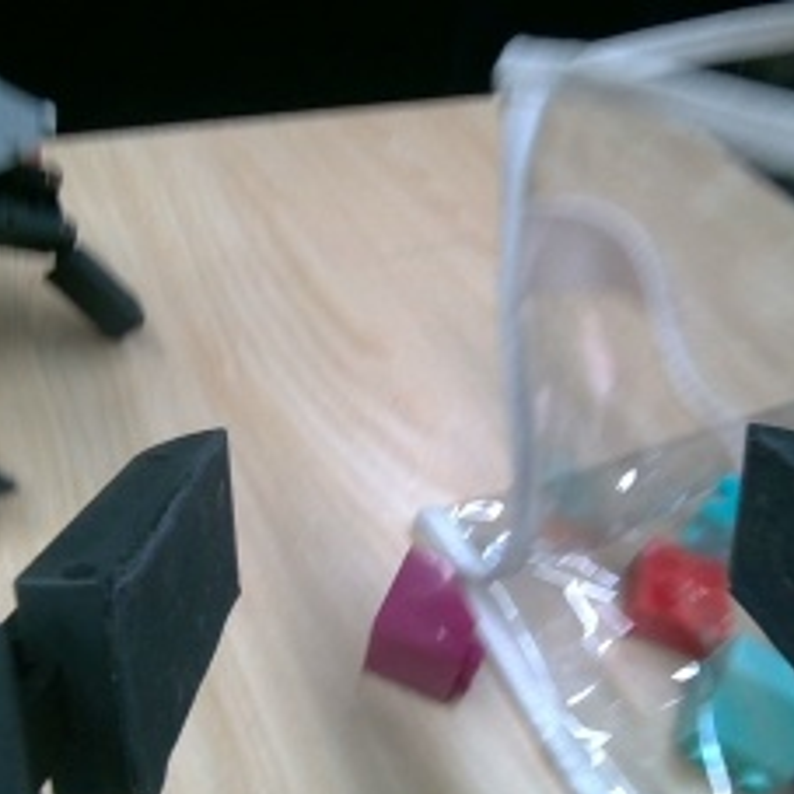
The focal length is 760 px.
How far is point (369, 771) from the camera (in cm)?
22.6
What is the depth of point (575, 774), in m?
0.231
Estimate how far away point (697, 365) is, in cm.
37.7
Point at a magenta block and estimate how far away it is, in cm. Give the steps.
Pixel: (424, 652)
Opposite edges: (406, 684), (457, 581)
Apparent span = sqrt((457 - 406)^2 + (684 - 581)^2) = 115 px
Actual span: about 3.6 cm
Distance from the camera = focal length * actual span / apparent span = 760 * 3.6 / 115 = 23.8 cm
